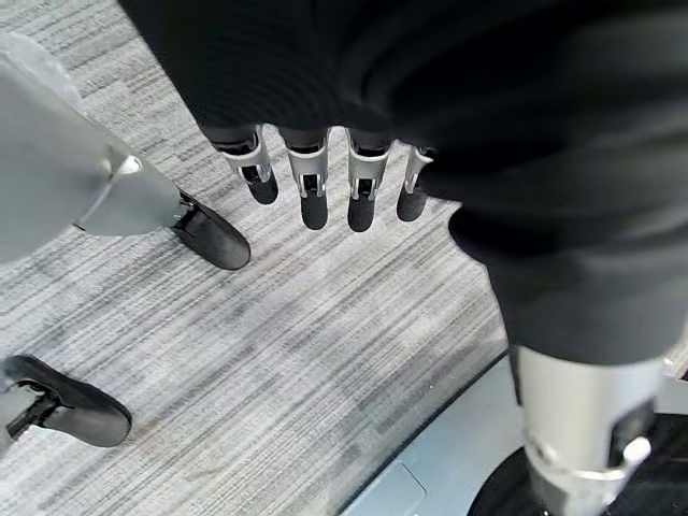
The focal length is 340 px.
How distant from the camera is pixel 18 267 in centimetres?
48.6

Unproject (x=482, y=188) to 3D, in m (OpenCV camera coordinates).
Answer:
(0.024, -0.016, 0.061)

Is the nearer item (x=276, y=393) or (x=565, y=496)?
(x=565, y=496)

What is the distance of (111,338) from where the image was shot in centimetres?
52.0

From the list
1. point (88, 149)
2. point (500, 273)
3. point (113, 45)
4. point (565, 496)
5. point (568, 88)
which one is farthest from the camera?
point (113, 45)

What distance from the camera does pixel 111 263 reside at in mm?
514

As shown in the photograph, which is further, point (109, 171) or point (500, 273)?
point (109, 171)

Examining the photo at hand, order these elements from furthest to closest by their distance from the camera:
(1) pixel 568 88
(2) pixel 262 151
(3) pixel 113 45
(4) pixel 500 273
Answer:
1. (3) pixel 113 45
2. (2) pixel 262 151
3. (4) pixel 500 273
4. (1) pixel 568 88

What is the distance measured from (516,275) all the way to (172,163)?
1.901 ft

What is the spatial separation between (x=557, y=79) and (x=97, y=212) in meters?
0.30

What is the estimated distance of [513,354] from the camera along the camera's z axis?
8.7 cm

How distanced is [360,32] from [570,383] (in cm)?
8.1

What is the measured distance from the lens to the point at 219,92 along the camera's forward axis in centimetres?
6.9

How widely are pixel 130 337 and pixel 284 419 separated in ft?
0.92

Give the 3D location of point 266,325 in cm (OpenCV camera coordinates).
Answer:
(-14.4, 8.0, 56.6)

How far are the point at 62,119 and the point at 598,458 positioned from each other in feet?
0.90

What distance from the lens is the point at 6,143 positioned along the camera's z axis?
0.500 feet

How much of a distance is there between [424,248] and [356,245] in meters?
0.13

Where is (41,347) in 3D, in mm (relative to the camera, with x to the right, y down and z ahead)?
(-463, 104, 500)

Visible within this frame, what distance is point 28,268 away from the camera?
0.49 meters

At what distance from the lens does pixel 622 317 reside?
2.40 inches

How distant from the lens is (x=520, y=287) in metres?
0.07

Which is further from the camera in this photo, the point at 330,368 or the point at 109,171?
the point at 330,368
